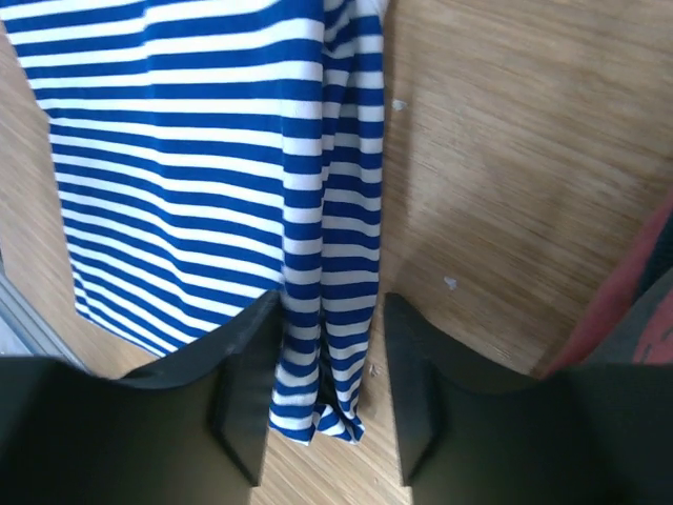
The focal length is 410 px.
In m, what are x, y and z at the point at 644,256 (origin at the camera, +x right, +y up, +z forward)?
(0.070, -0.001, 0.094)

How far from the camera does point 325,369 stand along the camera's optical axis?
0.158m

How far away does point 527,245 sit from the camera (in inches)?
4.67

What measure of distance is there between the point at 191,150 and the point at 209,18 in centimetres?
4.4

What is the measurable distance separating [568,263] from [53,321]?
1.427ft

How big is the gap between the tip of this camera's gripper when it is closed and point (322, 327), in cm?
1.0

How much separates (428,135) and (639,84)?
0.172ft

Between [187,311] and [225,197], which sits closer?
[225,197]

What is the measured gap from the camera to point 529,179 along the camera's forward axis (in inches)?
4.45

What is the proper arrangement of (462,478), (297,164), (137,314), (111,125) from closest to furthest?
(462,478), (297,164), (111,125), (137,314)

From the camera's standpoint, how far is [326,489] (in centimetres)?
21.4

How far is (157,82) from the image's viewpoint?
0.486 feet

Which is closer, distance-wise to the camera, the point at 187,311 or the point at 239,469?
the point at 239,469

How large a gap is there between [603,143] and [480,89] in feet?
0.112

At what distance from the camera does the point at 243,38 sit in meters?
0.125

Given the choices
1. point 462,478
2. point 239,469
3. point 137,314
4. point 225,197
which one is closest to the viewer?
point 462,478

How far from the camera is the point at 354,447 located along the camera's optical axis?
19.1 cm

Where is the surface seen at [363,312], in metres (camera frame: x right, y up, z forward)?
(0.009, -0.022, 0.149)

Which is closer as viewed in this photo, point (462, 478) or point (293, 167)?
point (462, 478)

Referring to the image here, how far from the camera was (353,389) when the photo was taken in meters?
0.162

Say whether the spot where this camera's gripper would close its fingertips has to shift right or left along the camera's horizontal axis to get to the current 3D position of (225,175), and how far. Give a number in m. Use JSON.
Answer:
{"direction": "left", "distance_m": 0.037}

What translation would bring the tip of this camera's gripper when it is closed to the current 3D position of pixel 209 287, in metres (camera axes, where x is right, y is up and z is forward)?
(-0.050, 0.003, 0.019)

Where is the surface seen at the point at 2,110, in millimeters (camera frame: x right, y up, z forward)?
(-248, 104, 302)

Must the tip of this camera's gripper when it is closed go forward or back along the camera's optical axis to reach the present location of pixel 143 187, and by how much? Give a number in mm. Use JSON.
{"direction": "forward", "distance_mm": 30}

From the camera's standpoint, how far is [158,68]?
0.145m

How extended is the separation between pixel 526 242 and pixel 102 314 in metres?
0.219

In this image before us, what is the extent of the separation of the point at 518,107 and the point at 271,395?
0.107m
